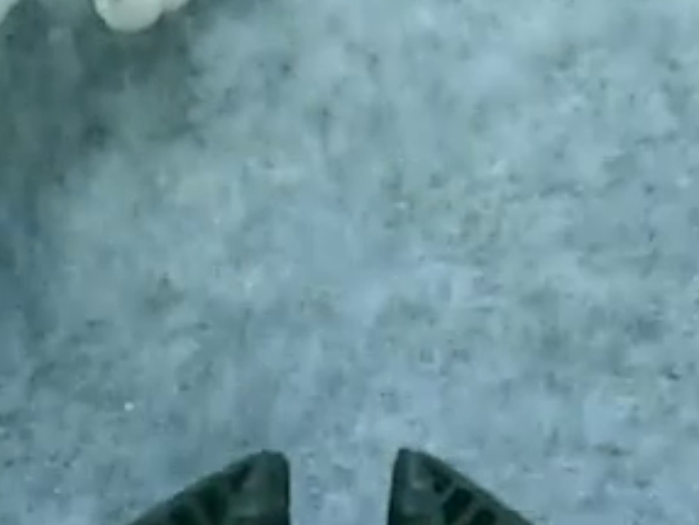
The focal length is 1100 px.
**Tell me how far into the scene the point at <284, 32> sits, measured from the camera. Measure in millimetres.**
It's about 147 millimetres away.

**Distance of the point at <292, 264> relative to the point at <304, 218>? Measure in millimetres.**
approx 6 millimetres

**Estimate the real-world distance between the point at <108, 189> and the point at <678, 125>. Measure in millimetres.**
approx 74 millimetres

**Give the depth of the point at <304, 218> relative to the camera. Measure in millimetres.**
Somewhere near 143 millimetres.

